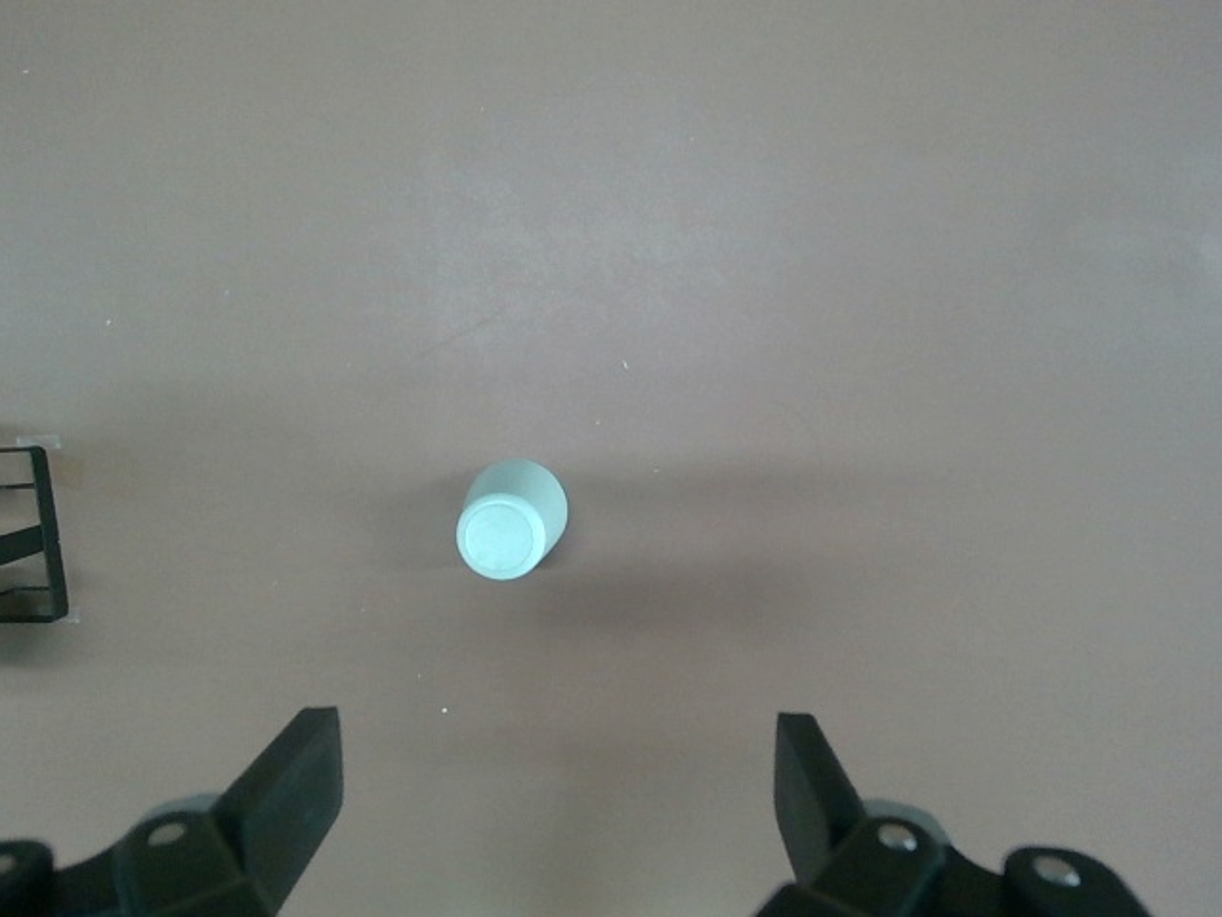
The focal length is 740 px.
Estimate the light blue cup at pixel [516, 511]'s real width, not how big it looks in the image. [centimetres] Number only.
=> 6.4
